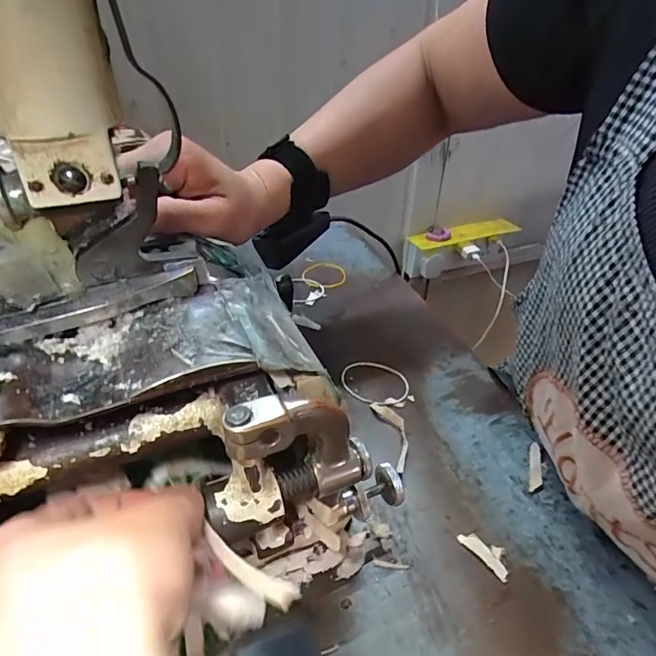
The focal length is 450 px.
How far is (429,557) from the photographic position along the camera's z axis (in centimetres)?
26.1

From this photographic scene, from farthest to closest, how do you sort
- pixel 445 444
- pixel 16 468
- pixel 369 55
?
pixel 369 55 > pixel 445 444 > pixel 16 468

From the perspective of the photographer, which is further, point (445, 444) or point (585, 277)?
point (445, 444)

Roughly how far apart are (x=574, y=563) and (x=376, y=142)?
319mm

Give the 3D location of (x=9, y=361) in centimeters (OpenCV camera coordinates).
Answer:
(-12.7, 1.4, 17.9)

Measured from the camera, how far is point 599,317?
20.6 centimetres

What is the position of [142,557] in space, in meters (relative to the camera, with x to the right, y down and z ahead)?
(-0.053, 0.065, 0.128)

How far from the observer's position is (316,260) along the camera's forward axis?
1.803 feet

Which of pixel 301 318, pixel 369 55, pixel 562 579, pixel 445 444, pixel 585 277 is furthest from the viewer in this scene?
pixel 369 55

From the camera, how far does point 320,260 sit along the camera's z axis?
551 millimetres

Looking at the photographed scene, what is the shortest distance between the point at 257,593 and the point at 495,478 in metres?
0.198

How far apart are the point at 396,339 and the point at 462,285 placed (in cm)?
72.8

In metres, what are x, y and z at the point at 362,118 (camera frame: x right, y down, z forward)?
(0.027, -0.161, 0.344)

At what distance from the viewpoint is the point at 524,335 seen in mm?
304

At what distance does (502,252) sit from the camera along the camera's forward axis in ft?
3.642

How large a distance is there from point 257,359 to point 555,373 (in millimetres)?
169

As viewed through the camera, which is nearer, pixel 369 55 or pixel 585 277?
pixel 585 277

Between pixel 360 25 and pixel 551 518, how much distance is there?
0.898 meters

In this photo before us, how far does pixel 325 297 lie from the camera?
488 millimetres

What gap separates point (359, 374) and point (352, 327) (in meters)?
0.071

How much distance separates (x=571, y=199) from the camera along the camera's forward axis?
0.246m

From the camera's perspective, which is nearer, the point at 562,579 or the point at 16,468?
the point at 16,468

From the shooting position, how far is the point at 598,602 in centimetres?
24.2
